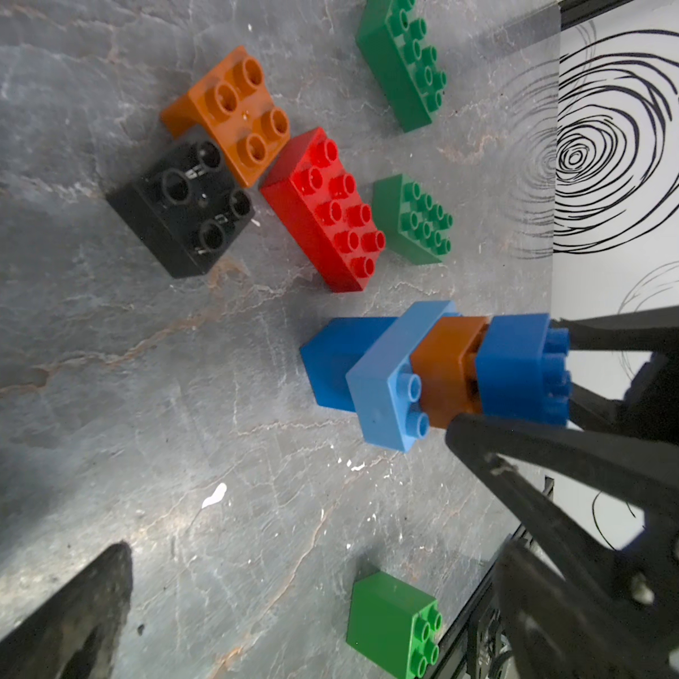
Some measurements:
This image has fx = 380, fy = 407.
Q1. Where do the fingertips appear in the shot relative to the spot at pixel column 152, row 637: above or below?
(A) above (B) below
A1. (A)

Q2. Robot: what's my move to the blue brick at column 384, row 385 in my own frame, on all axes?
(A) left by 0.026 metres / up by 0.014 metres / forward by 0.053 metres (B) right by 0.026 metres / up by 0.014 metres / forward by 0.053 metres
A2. (B)

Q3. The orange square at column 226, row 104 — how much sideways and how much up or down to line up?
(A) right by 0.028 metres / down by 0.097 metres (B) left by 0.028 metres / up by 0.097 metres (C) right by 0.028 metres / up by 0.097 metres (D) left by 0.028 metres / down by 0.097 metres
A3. (B)

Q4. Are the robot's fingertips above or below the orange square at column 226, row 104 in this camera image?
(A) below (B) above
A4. (A)

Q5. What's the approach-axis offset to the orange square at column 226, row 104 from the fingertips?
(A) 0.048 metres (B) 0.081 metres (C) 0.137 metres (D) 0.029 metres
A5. (B)

